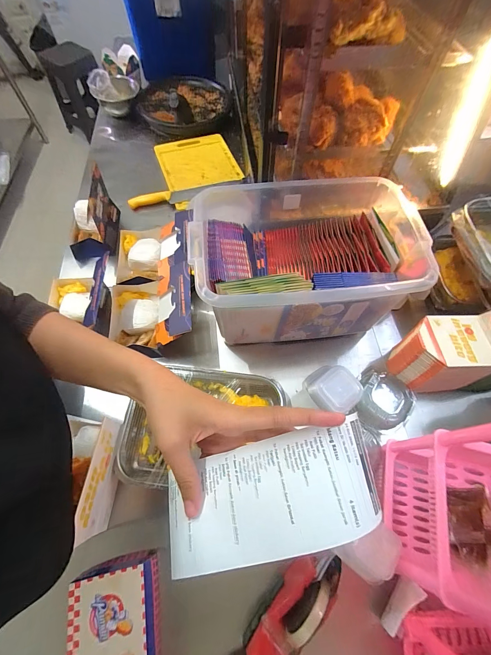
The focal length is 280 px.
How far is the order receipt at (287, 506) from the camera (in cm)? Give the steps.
Edges: (169, 534), (373, 476)
Real size ≈ 16.9 cm
Size in the image = sqrt((373 - 169)^2 + (534 - 476)^2) = 212 px
Distance from the camera = focal length * real size / size in the image = 280 * 16.9 / 212 = 22.3 cm
